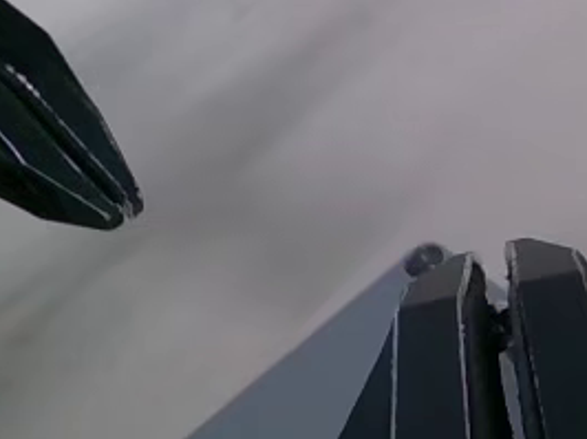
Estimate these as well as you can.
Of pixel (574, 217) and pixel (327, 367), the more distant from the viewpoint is pixel (574, 217).
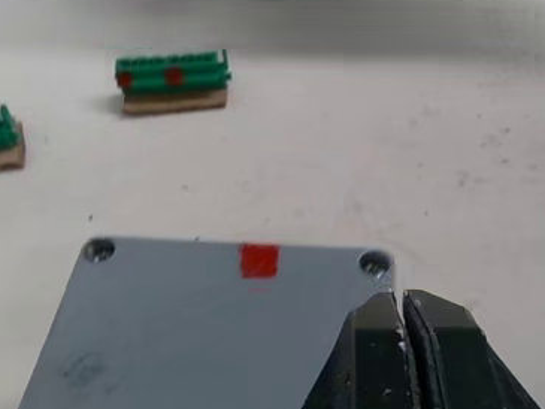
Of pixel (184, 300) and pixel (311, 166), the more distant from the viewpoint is pixel (311, 166).
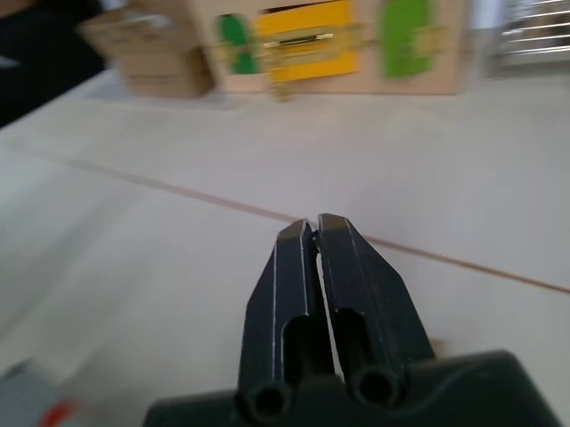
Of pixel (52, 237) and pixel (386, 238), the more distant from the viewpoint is pixel (52, 237).
